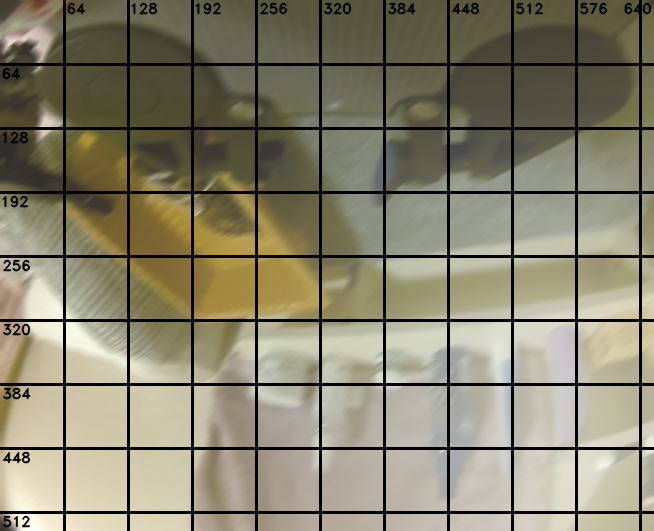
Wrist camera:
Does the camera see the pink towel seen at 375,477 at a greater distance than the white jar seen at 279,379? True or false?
False.
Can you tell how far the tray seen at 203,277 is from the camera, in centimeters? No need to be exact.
Approximately 38cm.
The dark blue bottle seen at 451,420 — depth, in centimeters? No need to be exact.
Approximately 24cm.
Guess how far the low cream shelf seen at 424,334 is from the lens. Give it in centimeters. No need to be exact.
Approximately 26cm.
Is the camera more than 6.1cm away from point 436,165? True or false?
True.
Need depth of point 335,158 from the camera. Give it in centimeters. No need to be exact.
Approximately 24cm.
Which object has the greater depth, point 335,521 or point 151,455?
Point 151,455.
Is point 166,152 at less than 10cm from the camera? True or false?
True.
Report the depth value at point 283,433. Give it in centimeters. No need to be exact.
Approximately 33cm.
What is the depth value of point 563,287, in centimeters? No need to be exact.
Approximately 30cm.
